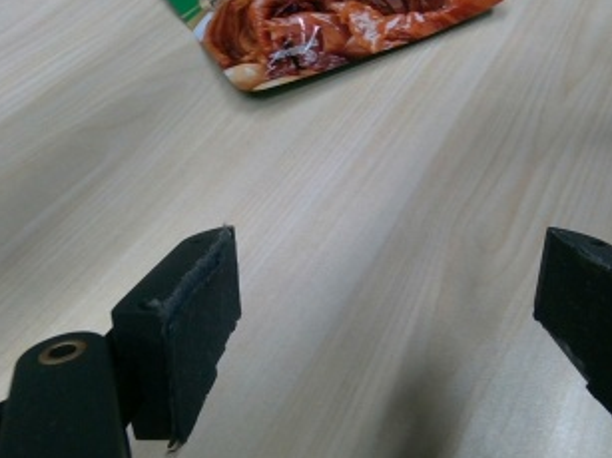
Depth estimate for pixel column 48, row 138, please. 20.6 centimetres
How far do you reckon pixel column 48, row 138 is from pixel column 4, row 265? 6.6 centimetres
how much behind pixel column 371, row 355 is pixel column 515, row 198 2.7 centimetres
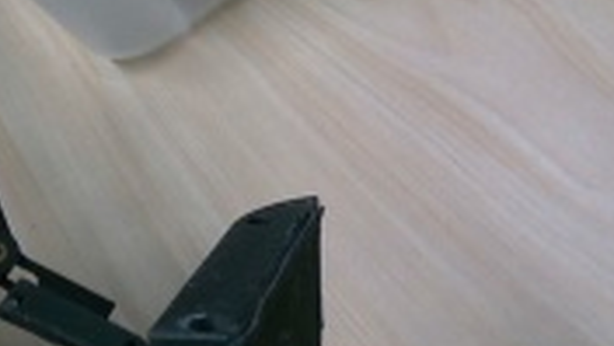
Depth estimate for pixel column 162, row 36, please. 28.6 centimetres
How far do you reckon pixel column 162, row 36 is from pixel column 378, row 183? 10.7 centimetres
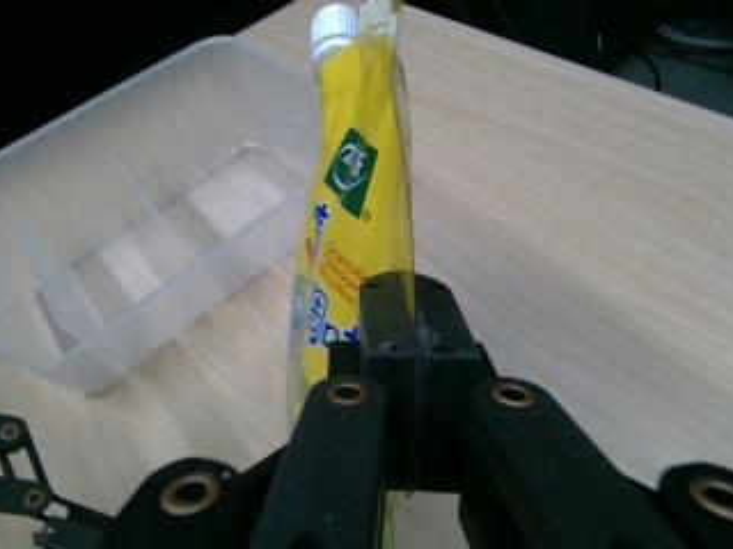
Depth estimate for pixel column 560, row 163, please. 35.7 centimetres
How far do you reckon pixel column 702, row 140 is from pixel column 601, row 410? 22.0 centimetres
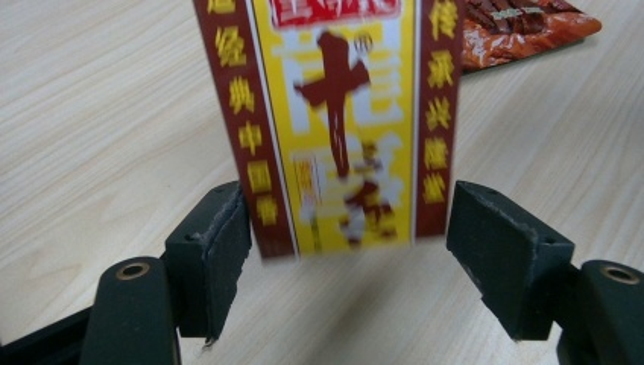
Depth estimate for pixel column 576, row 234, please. 15.0 centimetres
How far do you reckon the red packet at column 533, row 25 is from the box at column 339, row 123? 21.5 centimetres
